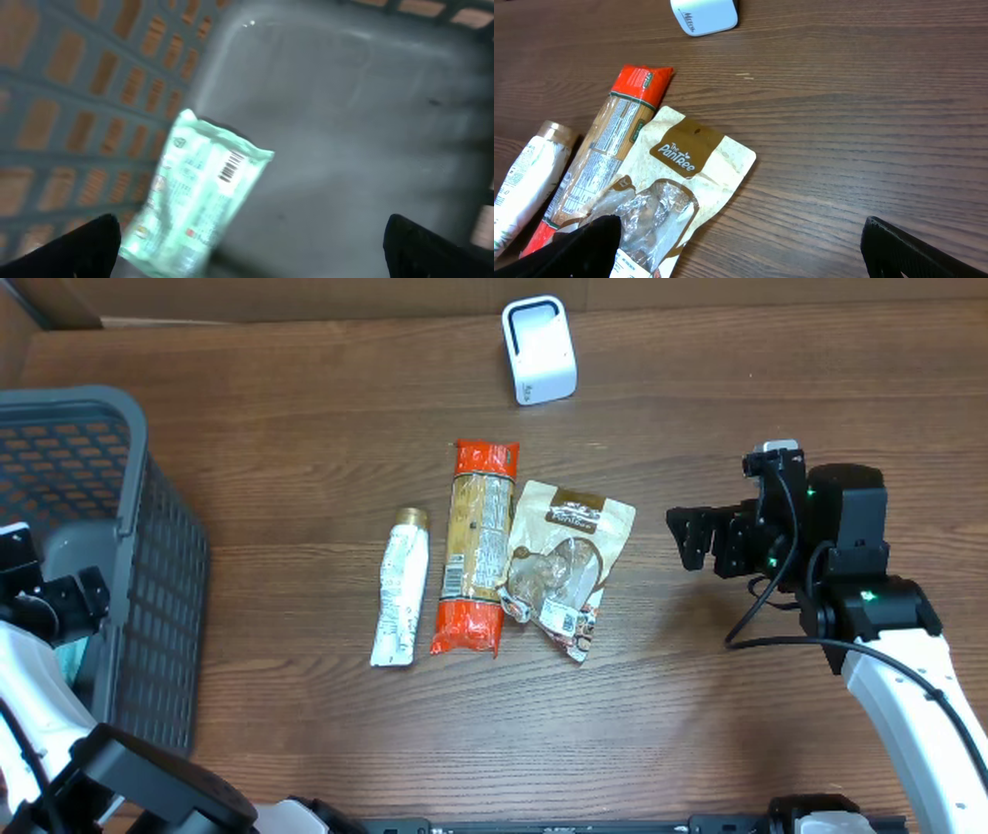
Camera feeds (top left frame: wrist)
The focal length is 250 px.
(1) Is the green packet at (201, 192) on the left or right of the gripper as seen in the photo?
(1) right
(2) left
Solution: 2
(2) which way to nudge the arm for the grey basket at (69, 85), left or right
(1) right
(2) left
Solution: 2
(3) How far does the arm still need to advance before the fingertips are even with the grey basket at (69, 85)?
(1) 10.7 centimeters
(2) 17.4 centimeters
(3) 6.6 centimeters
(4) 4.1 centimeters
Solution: 3
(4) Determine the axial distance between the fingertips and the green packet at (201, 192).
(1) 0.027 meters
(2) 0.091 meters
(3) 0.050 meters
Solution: 2
